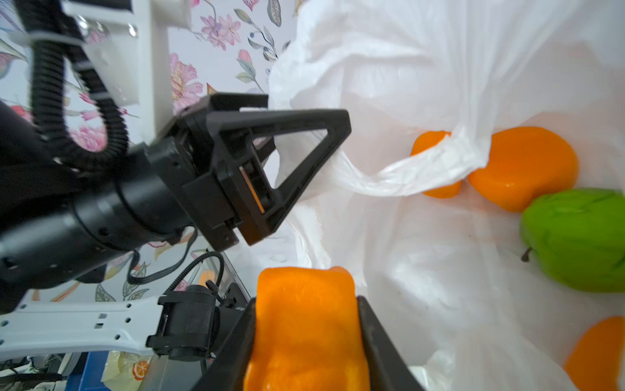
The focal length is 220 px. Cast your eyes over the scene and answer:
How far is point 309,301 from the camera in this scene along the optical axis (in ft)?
0.265

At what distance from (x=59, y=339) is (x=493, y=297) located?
0.482 meters

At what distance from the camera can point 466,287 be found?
216 mm

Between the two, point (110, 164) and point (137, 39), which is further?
point (110, 164)

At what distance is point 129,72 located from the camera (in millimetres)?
111

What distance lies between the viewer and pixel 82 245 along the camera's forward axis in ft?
0.404

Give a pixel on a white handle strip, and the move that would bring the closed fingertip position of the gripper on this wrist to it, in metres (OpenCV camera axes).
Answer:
(422,173), offset (0.064, -0.056, 0.022)

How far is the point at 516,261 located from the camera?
200mm

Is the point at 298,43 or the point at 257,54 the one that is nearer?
the point at 298,43

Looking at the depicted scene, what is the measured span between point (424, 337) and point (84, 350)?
40.4cm

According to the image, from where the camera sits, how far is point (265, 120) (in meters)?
0.107

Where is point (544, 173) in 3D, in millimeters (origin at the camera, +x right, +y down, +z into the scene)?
(201, -9, 183)

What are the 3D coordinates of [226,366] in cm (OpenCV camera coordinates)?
(-2.1, 4.7, 6.1)

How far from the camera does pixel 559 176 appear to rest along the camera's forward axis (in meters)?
0.180

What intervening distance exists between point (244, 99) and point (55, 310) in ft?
1.199

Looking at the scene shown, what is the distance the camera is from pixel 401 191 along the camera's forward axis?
128mm

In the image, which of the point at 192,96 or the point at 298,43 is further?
the point at 192,96

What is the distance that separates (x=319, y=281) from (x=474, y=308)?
0.210 m
